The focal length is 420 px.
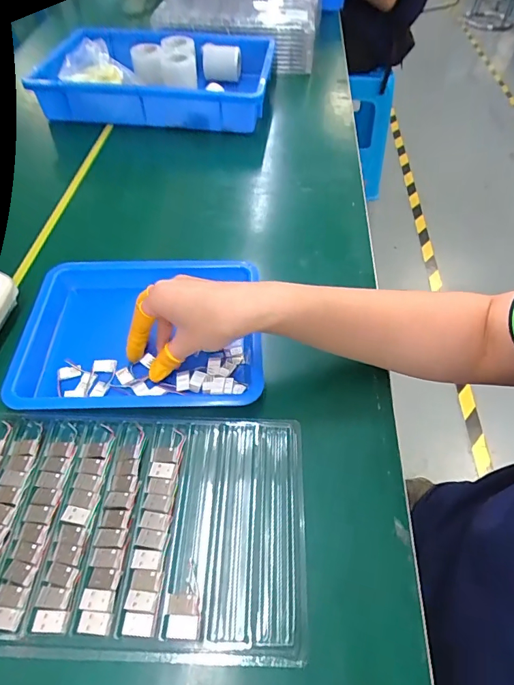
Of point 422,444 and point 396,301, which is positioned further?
point 422,444

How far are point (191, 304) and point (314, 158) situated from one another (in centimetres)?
40.0

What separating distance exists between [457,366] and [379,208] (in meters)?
1.57

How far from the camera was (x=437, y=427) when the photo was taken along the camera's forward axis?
44.62 inches

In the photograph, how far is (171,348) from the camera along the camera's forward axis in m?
0.35

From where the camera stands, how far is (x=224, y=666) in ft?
0.86

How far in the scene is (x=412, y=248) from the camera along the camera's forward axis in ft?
5.71

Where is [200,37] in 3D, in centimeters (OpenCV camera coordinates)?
(-10.1, -54.8, 75.7)

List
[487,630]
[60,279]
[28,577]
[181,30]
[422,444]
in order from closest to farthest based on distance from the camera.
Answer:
[487,630] → [28,577] → [60,279] → [181,30] → [422,444]

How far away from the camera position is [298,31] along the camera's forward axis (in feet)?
2.47

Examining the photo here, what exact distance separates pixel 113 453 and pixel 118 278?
0.19 metres

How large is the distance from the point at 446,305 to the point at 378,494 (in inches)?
6.39

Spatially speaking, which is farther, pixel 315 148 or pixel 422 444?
pixel 422 444

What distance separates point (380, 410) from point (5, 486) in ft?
1.00

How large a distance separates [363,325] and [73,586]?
0.28m

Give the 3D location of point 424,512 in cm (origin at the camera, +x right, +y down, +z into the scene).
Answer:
(18.3, 18.6, 46.3)

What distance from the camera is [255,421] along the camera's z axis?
353 mm

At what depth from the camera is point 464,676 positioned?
0.824 feet

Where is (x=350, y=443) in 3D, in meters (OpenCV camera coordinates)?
(0.077, 0.084, 0.350)

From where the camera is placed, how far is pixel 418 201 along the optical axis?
1854 mm

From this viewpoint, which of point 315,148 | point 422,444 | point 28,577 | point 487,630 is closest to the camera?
point 487,630

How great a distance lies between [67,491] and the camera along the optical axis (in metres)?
0.32

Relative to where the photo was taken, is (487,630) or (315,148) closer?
(487,630)
